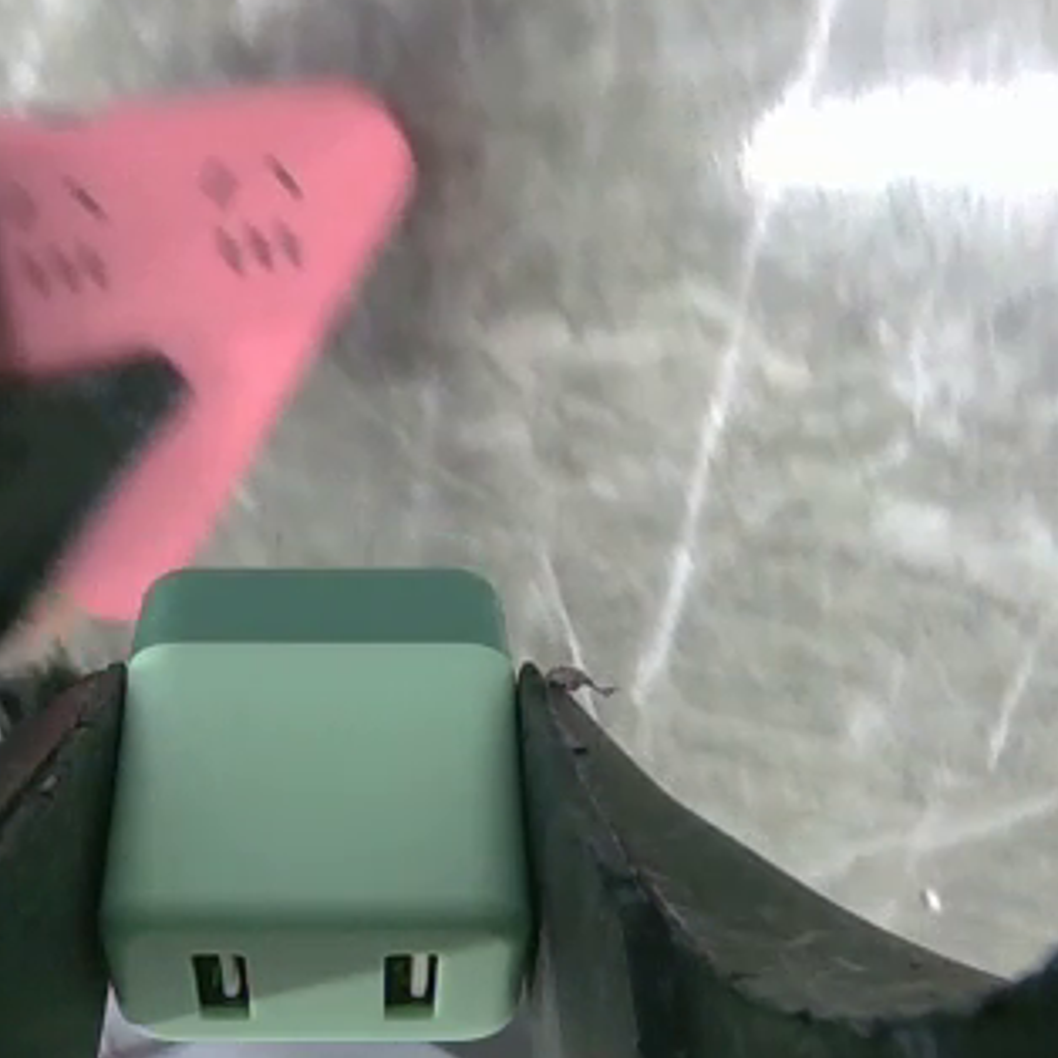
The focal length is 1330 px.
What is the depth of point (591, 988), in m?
0.089
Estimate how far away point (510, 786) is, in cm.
12.6
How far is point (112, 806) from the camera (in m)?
0.128
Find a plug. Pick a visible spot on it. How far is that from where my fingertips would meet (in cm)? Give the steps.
Where the fingertips would meet: at (321, 697), depth ≈ 14.9 cm
Plug: at (318, 867), depth ≈ 12.0 cm
Forward = object depth - fingertip depth = 12.0 - 14.9 = -2.9 cm
Right of the fingertips ≈ 0.1 cm
Down from the fingertips ≈ 1.2 cm
Distance = √(forward² + right² + down²) = √((-2.9)² + 0.1² + 1.2²) = 3.1 cm
